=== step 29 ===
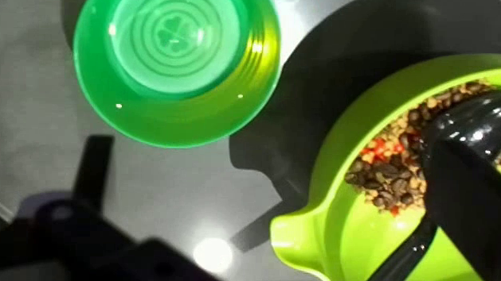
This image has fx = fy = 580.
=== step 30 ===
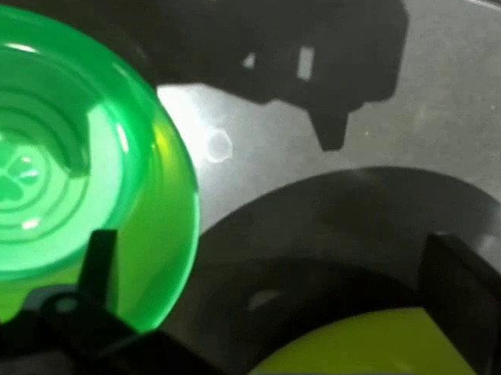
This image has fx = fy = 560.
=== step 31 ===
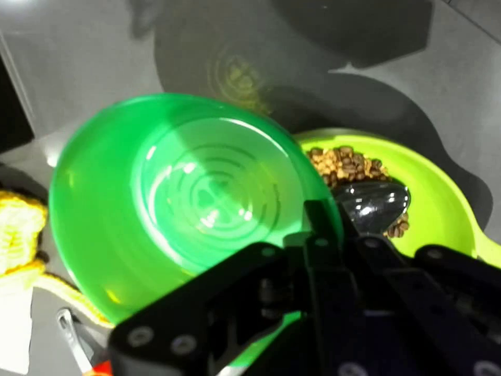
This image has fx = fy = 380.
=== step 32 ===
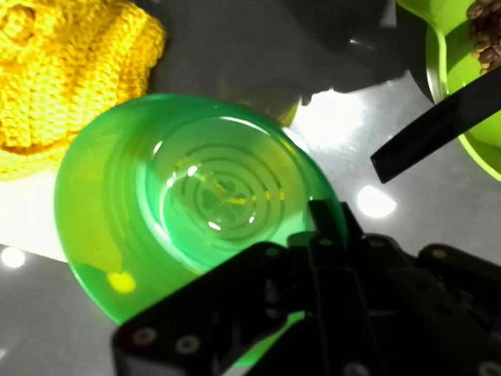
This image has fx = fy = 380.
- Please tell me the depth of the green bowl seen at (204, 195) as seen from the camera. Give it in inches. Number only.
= 7.9
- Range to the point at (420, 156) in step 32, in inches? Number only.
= 7.5
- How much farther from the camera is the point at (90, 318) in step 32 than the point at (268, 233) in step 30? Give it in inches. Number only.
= 7.4
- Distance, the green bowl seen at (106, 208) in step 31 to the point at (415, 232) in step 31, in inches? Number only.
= 9.8
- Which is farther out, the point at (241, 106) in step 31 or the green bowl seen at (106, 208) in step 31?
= point at (241, 106) in step 31
